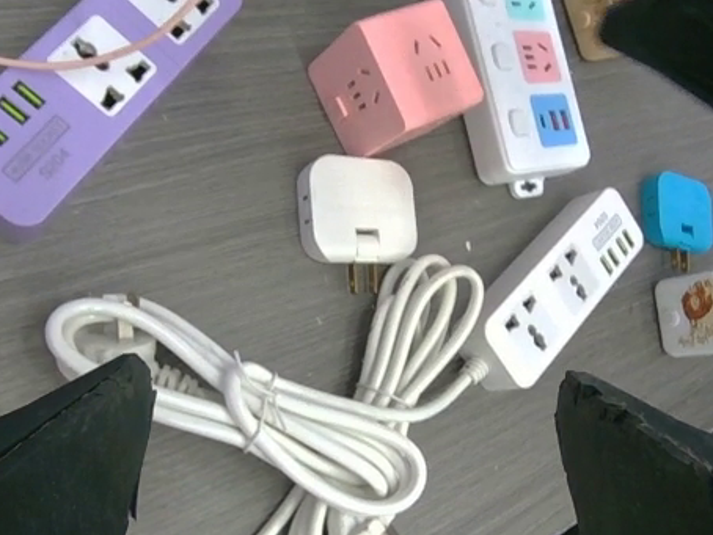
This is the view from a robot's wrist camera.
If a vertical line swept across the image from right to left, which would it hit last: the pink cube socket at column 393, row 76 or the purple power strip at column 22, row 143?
the purple power strip
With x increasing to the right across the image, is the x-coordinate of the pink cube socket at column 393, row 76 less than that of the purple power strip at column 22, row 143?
no
